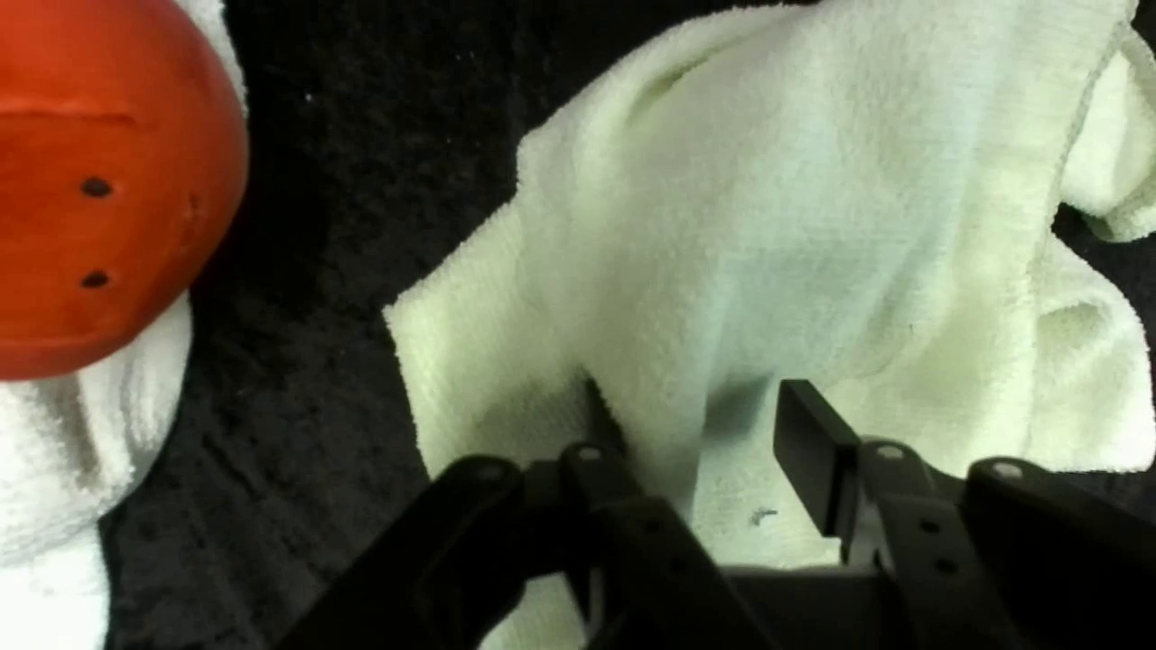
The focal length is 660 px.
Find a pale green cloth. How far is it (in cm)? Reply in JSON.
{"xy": [813, 227], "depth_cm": 14.9}
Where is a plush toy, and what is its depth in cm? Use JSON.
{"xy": [109, 181], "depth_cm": 10.8}
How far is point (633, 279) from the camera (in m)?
0.147
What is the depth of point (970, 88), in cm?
15.4
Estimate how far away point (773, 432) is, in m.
0.172
